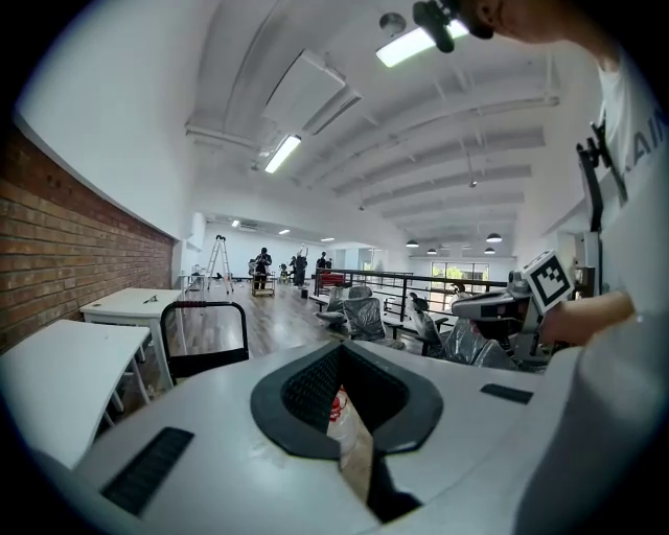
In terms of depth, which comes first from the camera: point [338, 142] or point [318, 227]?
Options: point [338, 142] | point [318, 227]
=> point [338, 142]
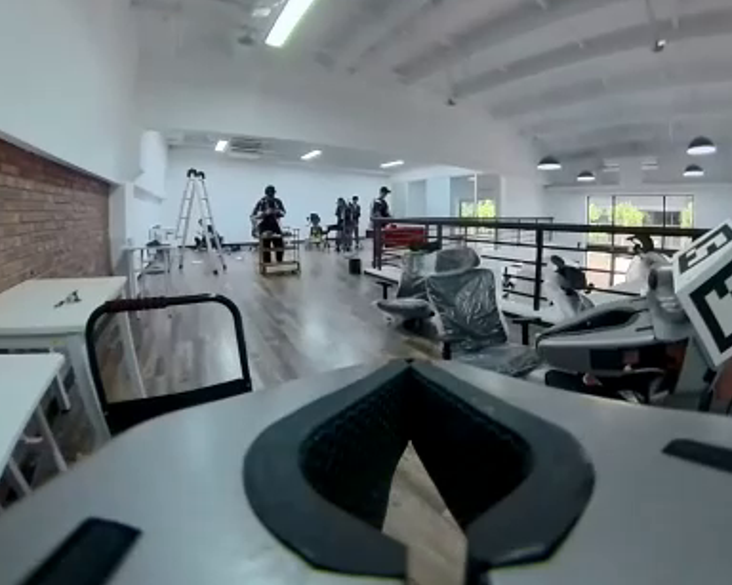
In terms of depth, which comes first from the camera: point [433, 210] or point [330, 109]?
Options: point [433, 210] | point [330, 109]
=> point [330, 109]
